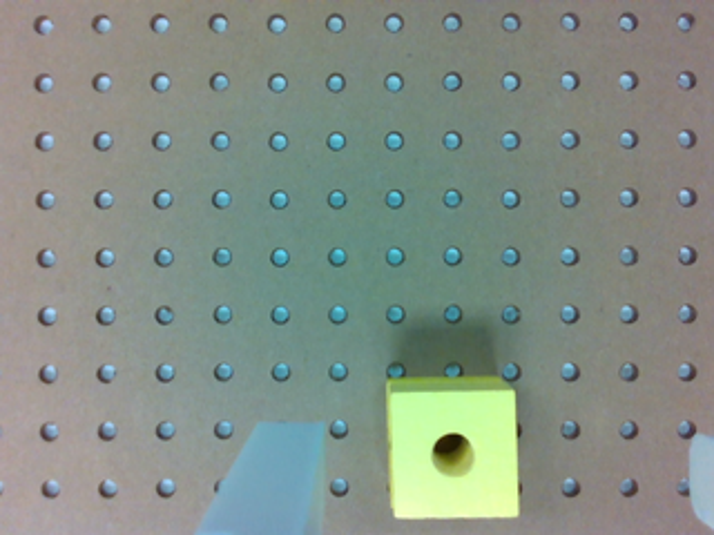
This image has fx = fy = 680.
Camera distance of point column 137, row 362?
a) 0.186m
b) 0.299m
b)
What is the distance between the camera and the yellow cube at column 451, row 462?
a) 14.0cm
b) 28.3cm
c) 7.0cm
b)
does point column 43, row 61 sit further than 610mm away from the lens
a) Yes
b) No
b)
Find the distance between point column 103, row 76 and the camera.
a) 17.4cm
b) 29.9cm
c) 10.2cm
b)
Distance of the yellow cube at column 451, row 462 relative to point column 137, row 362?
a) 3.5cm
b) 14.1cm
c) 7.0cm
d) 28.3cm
b)
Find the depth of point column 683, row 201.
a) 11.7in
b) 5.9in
a)
